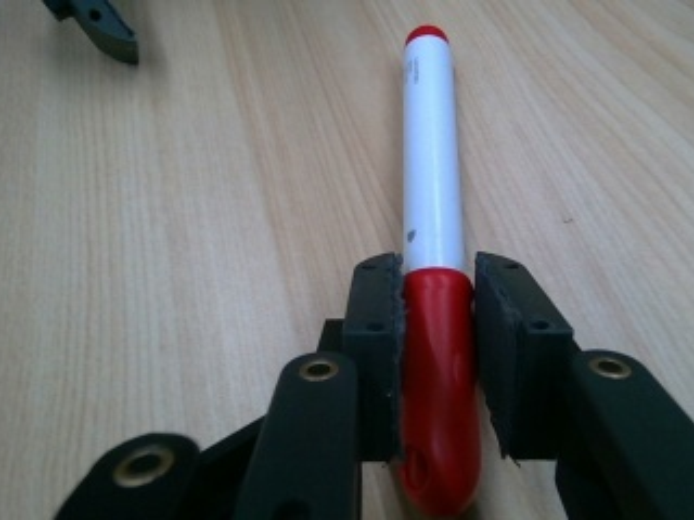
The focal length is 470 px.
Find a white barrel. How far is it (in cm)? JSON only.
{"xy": [432, 211], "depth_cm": 10.1}
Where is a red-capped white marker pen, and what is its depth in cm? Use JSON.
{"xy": [441, 462], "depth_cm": 7.8}
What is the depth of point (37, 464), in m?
0.099
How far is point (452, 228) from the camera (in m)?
0.100
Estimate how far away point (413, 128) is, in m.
0.121
